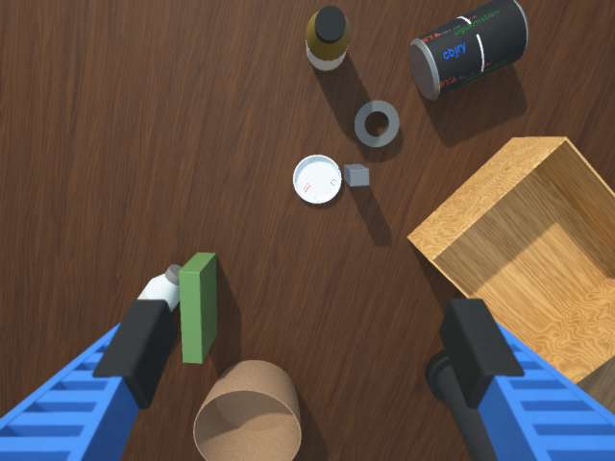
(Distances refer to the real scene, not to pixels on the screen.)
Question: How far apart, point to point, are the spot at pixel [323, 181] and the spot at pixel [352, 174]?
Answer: approx. 9.0 cm

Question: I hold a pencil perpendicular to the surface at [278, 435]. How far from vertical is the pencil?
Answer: approx. 80°

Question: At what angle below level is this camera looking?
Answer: approx. 75°

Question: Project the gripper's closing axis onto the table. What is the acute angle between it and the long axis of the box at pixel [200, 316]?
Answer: approx. 87°

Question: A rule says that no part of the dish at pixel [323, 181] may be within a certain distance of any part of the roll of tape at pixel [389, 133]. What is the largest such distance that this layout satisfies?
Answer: approx. 4.3 cm

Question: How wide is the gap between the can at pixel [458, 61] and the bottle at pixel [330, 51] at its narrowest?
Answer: approx. 7.5 cm

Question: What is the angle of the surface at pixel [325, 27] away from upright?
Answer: approx. 90°

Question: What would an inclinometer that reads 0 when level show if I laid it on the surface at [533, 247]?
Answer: approx. 0°

